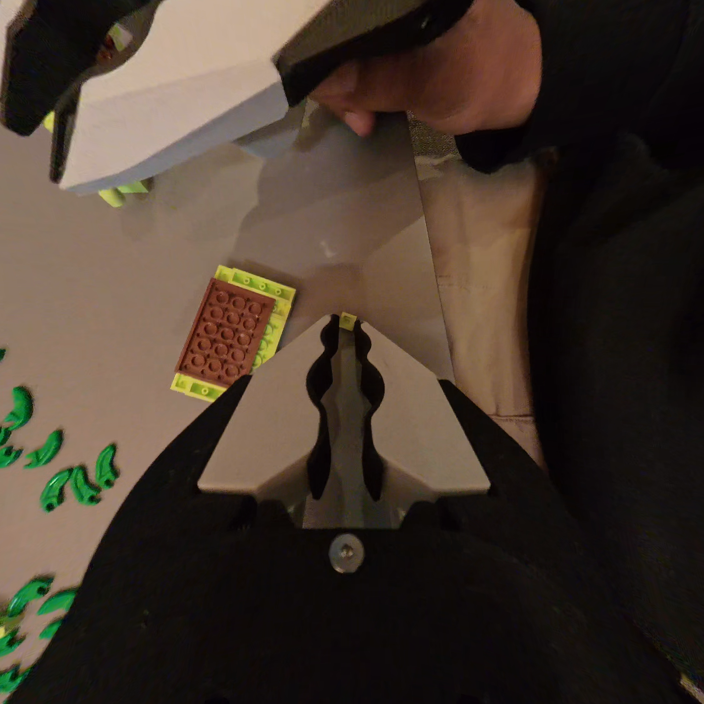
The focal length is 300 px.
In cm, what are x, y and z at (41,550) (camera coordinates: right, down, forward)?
(-14.0, 8.9, 13.3)

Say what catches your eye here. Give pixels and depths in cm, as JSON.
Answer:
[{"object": "brown studded plate", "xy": [227, 335], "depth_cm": 14.4}]

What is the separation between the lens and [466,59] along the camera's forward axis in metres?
0.098

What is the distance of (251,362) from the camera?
0.142 metres

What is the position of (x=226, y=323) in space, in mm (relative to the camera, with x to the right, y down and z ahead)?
(-61, -14, 144)

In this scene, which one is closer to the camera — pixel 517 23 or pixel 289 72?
pixel 289 72

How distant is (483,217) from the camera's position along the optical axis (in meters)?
0.211

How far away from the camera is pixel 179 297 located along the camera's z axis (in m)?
0.151

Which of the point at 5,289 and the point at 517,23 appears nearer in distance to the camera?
the point at 517,23

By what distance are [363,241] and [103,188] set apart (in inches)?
4.44

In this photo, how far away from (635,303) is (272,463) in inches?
6.41

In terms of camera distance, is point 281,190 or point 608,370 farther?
point 281,190

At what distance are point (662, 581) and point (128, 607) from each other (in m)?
0.186

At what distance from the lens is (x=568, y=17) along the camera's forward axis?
0.106 meters

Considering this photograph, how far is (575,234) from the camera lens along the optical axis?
0.493 ft

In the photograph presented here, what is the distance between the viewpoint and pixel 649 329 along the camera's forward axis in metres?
0.126

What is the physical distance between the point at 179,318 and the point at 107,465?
0.076m

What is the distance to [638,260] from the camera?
0.131 metres
